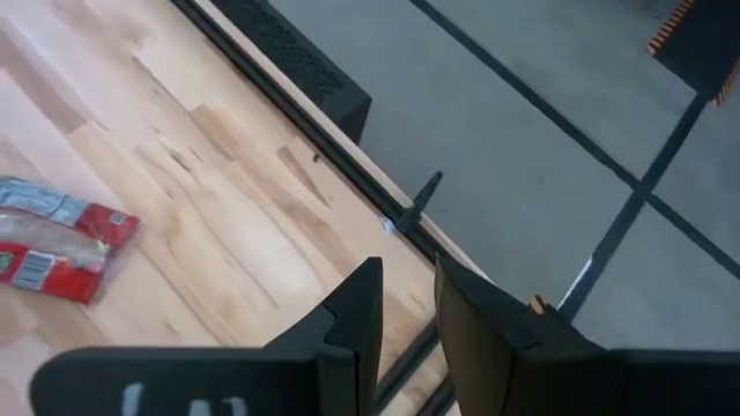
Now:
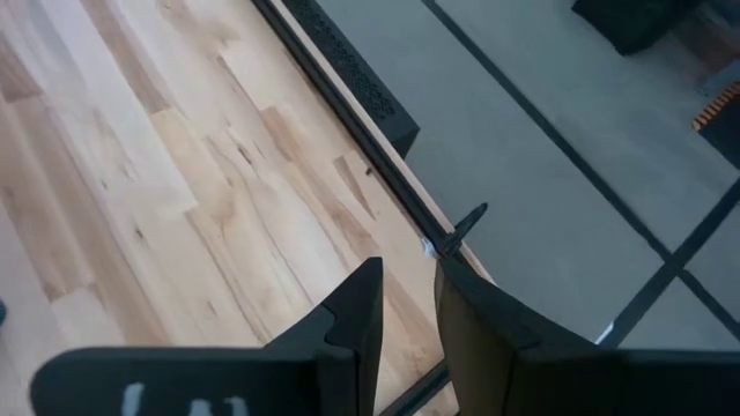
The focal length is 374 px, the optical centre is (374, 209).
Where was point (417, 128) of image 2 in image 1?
[369, 99]
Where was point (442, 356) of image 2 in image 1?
[417, 336]
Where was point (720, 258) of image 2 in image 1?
[684, 177]
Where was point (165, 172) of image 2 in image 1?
[96, 195]
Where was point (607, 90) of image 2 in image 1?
[560, 27]
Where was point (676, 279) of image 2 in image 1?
[646, 204]
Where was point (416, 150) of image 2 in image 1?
[377, 118]
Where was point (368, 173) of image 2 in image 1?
[315, 160]
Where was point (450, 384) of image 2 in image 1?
[429, 360]
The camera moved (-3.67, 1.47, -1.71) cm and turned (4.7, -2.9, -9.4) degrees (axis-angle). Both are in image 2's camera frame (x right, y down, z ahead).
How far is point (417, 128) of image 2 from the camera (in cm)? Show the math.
Match in image 1: (369, 99)
Lens distortion: small
Corrected for the turn = (369, 99) rotated by (-4.7, 2.9, 9.4) degrees = (403, 134)
Disparity in x = 403 − 417 = -14 px
Pixels from centre = 403 − 374 = 29 px
Depth = (focal length × move right − pixels from centre × move ahead) ÷ disparity = (374 × (-3.67) − 29 × (-1.71)) ÷ (-14) = (-1372.58 − (-49.59)) ÷ (-14) = -1322.99 ÷ (-14) = 94.5 cm
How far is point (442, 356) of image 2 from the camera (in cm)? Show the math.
Match in image 1: (417, 336)
Lens distortion: small
Corrected for the turn = (417, 336) rotated by (-4.7, 2.9, 9.4) degrees = (413, 379)
Disparity in x = 413 − 442 = -29 px
Pixels from centre = 413 − 374 = 39 px
Depth = (focal length × move right − pixels from centre × move ahead) ÷ disparity = (374 × (-3.67) − 39 × (-1.71)) ÷ (-29) = (-1372.58 − (-66.69)) ÷ (-29) = -1305.89 ÷ (-29) = 45.0 cm
